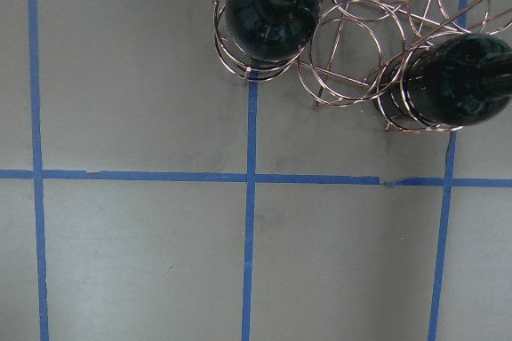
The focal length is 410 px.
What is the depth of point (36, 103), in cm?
45.4
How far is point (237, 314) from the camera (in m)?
0.50
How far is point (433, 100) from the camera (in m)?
0.34
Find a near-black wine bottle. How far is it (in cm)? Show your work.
Position in the image: (270, 30)
Edges: (228, 31), (314, 31)
Size in the image = 314 − 228 = 86 px
Physical size ≈ 6.5 cm
Distance = focal length × physical size ÷ size in the image = 410 × 6.5 ÷ 86 = 31.0 cm
